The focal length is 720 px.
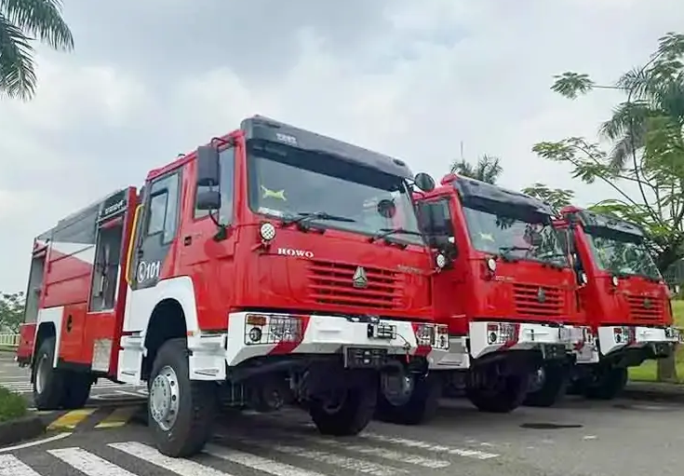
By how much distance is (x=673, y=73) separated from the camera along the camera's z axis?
45.3 feet

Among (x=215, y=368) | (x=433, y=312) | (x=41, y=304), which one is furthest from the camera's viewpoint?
(x=41, y=304)

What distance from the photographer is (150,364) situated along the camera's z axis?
286 inches

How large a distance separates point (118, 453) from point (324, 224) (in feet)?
9.71

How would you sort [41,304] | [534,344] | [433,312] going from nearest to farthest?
[433,312]
[534,344]
[41,304]

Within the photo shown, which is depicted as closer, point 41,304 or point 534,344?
point 534,344

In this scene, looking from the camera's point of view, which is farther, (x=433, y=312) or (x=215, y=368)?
(x=433, y=312)

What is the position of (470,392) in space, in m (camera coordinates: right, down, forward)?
(1.83, 2.20, 10.29)

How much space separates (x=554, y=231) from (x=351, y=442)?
4.24 metres

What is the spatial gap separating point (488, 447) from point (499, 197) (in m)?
3.42

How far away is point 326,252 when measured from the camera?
20.5 feet

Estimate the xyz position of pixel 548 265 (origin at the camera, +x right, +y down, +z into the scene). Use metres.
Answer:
(2.64, 0.35, 9.25)

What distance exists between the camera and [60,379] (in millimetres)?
10218

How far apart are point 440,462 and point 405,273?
174 cm

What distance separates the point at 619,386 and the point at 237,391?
29.2 feet

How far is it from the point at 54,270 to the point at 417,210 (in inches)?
240

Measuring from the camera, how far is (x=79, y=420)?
9.29 meters

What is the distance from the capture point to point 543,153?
14.7 meters

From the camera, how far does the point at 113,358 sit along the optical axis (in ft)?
26.4

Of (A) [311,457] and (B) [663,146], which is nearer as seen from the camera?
(A) [311,457]

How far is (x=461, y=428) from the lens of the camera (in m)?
8.55

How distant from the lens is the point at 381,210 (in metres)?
7.11

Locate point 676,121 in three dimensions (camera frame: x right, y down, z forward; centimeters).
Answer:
(619, -216, 1338)
